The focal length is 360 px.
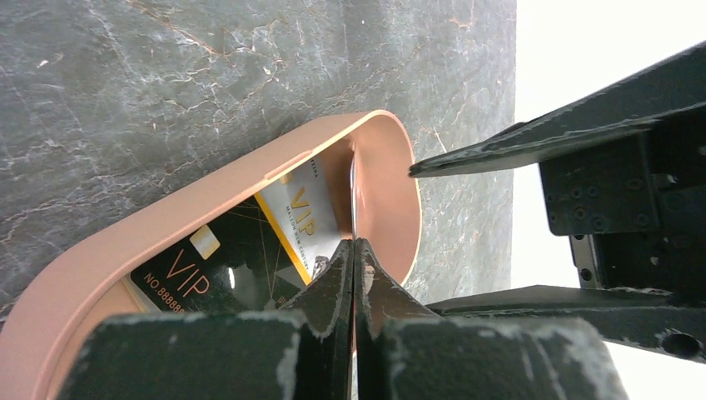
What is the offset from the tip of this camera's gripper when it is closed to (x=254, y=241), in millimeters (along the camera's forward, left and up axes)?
(5, 43, 1)

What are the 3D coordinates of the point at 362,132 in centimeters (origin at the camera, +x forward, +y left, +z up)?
(20.1, -0.2, 3.8)

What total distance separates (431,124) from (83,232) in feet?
0.947

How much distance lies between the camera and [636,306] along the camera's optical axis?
0.387 ft

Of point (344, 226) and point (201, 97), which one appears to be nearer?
point (201, 97)

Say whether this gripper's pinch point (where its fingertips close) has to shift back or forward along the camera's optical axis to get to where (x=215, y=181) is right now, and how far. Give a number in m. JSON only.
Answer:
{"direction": "back", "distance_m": 0.021}

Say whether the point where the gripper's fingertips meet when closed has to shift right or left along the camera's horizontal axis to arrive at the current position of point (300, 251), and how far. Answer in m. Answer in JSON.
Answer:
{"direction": "left", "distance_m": 0.029}

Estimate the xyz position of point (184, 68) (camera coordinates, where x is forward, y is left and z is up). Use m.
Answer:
(0.138, 0.067, 0.051)

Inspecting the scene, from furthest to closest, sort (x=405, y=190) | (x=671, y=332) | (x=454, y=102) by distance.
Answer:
1. (x=454, y=102)
2. (x=405, y=190)
3. (x=671, y=332)

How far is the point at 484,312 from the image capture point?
5.29 inches

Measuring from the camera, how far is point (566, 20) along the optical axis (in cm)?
62.2

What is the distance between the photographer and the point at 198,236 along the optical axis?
12.9 cm

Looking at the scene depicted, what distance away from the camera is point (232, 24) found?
155mm

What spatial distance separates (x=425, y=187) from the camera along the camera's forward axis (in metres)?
0.337

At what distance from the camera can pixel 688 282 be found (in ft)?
0.415

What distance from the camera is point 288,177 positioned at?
182mm

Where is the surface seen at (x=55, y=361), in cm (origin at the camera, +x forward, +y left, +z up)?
(7.4, 6.3, -3.3)

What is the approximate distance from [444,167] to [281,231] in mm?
81

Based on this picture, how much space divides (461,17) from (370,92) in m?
0.220

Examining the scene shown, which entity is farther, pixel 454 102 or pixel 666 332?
pixel 454 102

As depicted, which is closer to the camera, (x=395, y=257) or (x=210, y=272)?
(x=210, y=272)

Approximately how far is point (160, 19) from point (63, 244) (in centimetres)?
8.4

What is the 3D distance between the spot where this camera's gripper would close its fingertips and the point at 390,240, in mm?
81

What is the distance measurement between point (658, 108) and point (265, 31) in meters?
0.160

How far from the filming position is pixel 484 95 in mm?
487

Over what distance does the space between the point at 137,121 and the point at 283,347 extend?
0.124 m

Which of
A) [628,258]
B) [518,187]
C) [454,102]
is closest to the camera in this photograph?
[628,258]
